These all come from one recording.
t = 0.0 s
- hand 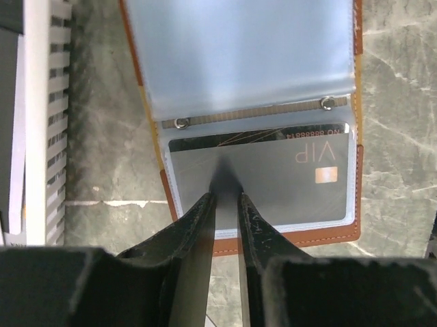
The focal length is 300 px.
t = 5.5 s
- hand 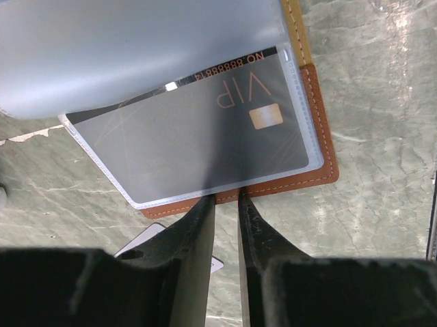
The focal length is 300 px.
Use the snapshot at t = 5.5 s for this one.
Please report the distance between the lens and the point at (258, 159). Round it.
Roughly 12 centimetres.
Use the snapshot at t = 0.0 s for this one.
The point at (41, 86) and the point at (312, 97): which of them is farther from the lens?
The point at (312, 97).
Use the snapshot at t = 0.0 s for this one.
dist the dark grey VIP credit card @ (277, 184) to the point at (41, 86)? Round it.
Roughly 11 centimetres.
